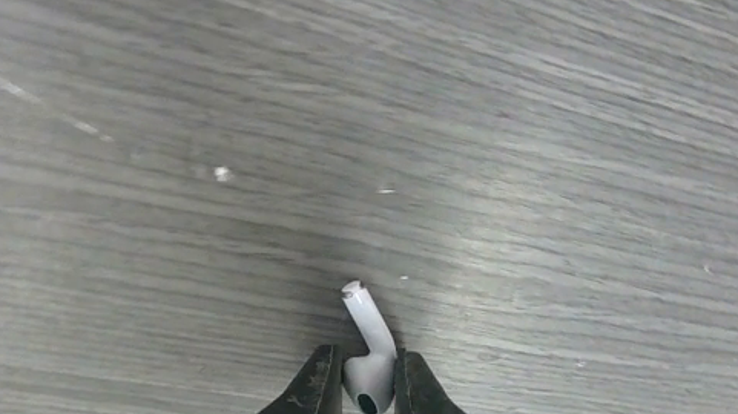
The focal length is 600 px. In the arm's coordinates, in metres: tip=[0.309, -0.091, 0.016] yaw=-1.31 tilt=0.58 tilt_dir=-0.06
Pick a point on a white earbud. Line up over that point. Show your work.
White earbud: at (367, 367)
Spot straight below the gripper: (362, 360)
Offset right in the image ~ 0.001 m
Offset up in the image ~ 0.000 m
Image right, in the arm's axes = (cos(yaw), sin(yaw)) = (cos(-1.31), sin(-1.31)) = (0.258, -0.966)
Image up, in the arm's axes = (-sin(yaw), cos(yaw)) = (0.966, 0.258)
Move = offset right * image right + offset up * image up = 0.001 * (0.258, -0.966) + 0.000 * (0.966, 0.258) = (0.000, -0.001) m
Target = tip + move = (0.309, -0.091) + (0.000, -0.001) = (0.309, -0.092) m
Length of the move = sqrt(0.000**2 + (-0.001)**2) = 0.001 m
Already lined up (within 0.02 m)? 0.001 < 0.02, so yes
